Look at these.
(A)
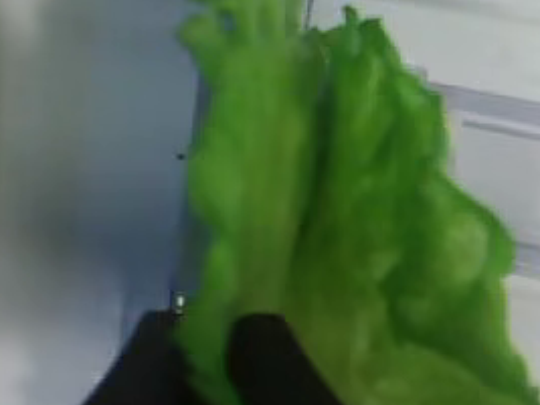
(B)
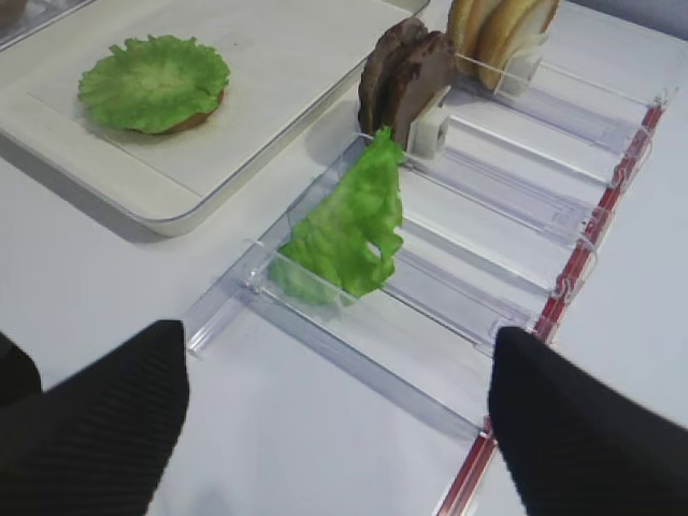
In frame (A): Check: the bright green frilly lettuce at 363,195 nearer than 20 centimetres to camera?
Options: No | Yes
Yes
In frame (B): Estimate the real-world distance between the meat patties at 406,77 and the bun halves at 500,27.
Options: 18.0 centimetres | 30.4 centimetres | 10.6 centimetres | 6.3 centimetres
10.6 centimetres
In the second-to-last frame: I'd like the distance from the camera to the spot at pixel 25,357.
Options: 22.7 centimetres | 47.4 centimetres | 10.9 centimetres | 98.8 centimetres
22.7 centimetres
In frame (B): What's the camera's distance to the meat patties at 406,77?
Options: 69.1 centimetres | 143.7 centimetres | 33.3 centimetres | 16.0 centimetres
33.3 centimetres
